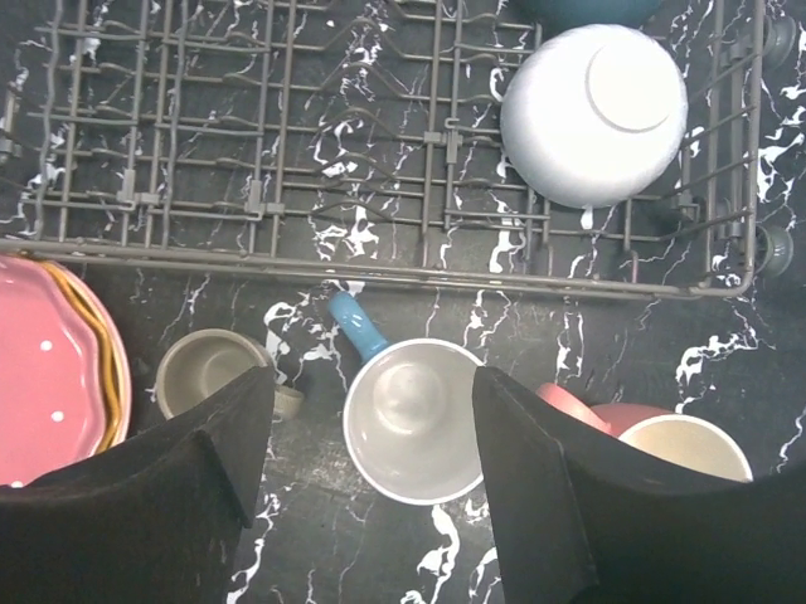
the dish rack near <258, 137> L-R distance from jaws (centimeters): 7.2 left
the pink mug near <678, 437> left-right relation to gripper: right
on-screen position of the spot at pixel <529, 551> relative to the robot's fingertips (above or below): below
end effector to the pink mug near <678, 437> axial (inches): 1.9
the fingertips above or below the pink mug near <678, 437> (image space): above
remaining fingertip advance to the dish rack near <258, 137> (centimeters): 24.7
